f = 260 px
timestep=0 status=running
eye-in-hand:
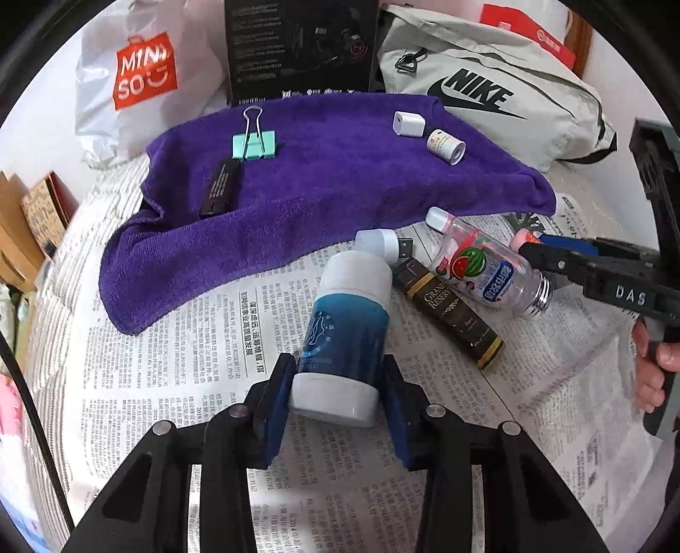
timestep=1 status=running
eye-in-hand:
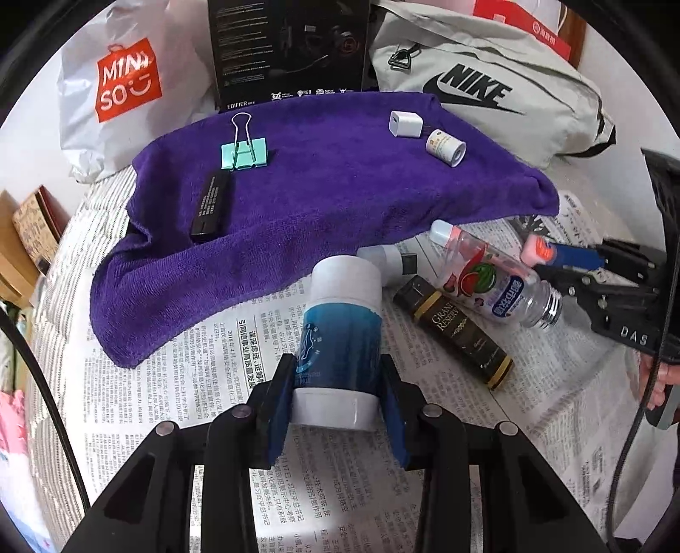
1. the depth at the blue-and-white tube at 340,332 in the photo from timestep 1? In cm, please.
The depth is 10.0 cm.
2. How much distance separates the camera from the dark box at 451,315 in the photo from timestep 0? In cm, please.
It's 13.0 cm away.
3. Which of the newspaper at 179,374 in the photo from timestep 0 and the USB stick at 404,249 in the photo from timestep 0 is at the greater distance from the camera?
The USB stick, I'd say.
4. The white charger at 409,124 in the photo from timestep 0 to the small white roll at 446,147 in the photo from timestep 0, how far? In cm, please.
It comes to 5.8 cm.
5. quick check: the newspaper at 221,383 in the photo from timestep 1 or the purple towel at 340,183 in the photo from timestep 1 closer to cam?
the newspaper
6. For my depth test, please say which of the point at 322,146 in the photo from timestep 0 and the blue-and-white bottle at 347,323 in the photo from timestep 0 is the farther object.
The point at 322,146 in the photo from timestep 0 sits farther back.
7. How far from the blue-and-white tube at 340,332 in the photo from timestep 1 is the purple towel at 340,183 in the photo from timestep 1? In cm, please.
About 13.4 cm.
